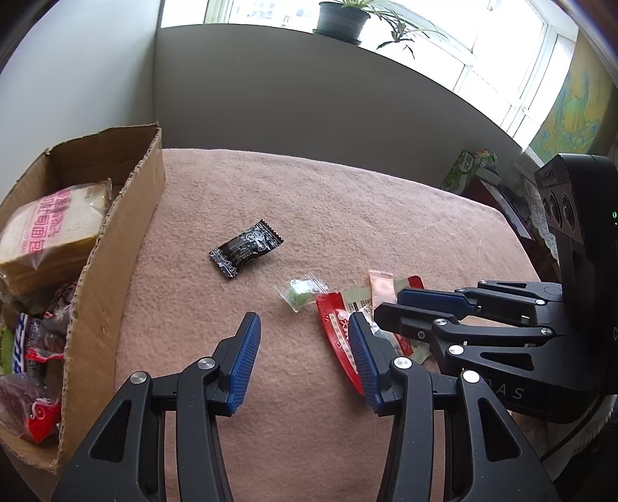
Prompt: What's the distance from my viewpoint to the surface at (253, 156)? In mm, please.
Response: 263 mm

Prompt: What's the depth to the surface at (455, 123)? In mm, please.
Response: 631 mm

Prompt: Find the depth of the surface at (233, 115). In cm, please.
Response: 57 cm

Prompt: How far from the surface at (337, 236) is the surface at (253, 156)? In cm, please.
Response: 15 cm

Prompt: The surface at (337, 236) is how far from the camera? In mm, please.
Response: 212 mm

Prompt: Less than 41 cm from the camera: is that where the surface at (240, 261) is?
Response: yep

